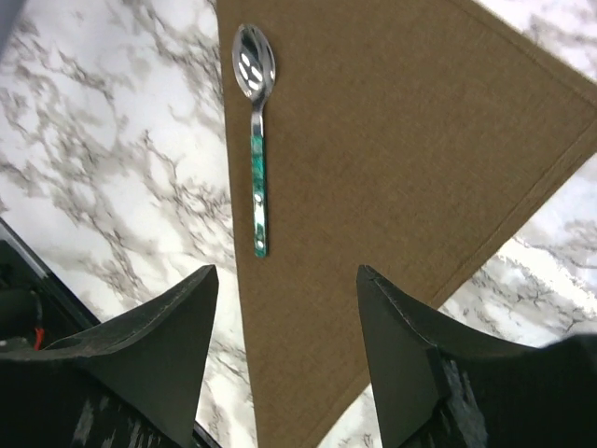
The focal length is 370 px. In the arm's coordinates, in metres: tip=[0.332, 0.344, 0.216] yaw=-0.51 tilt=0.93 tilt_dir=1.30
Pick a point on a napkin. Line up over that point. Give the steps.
Napkin: pixel (393, 168)
Going straight down, the gripper lands at: (360, 250)
Error right in the picture ≈ 0.031 m
Error up in the picture ≈ 0.072 m
Picture right, in the arm's axes = (cos(yaw), sin(yaw)) = (cos(-0.51), sin(-0.51)) = (0.873, -0.488)
Picture up, in the arm's axes = (-sin(yaw), cos(yaw)) = (0.488, 0.873)
Move = error right * picture right + error up * picture up = 0.031 * (0.873, -0.488) + 0.072 * (0.488, 0.873) = (0.062, 0.048) m
Goal = tip + move = (0.332, 0.344) + (0.062, 0.048) = (0.394, 0.392) m
Distance to move = sqrt(0.062^2 + 0.048^2) = 0.078 m
Lined up before moving (within 0.02 m)? 0.078 >= 0.02, so no
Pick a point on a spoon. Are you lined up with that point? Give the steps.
Spoon: pixel (256, 141)
Going straight down, the gripper lands at: (360, 250)
Error right in the picture ≈ -0.095 m
Error up in the picture ≈ 0.104 m
Picture right, in the arm's axes = (cos(yaw), sin(yaw)) = (cos(-0.51), sin(-0.51)) = (0.873, -0.488)
Picture up, in the arm's axes = (-sin(yaw), cos(yaw)) = (0.488, 0.873)
Move = error right * picture right + error up * picture up = -0.095 * (0.873, -0.488) + 0.104 * (0.488, 0.873) = (-0.032, 0.137) m
Goal = tip + move = (0.332, 0.344) + (-0.032, 0.137) = (0.300, 0.481) m
Distance to move = sqrt((-0.032)^2 + 0.137^2) = 0.141 m
Lined up (within 0.02 m)? 0.141 >= 0.02, so no
